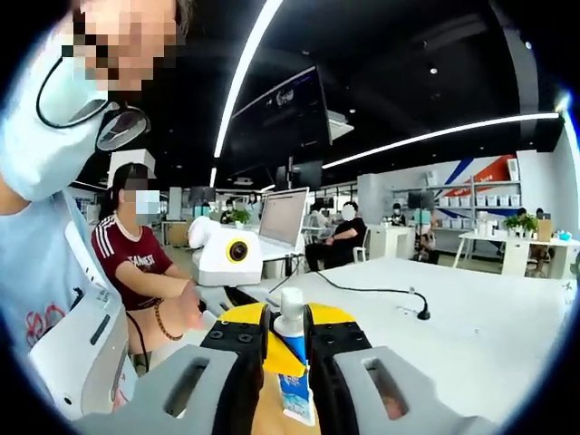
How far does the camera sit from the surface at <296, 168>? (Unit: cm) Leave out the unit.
210.4
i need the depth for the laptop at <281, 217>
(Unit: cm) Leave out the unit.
81.6
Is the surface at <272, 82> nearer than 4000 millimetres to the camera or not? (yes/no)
yes
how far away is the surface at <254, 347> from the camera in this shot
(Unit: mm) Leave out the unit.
63
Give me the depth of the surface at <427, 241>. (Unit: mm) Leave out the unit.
3272
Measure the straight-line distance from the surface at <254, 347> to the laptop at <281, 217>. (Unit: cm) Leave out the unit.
75.4
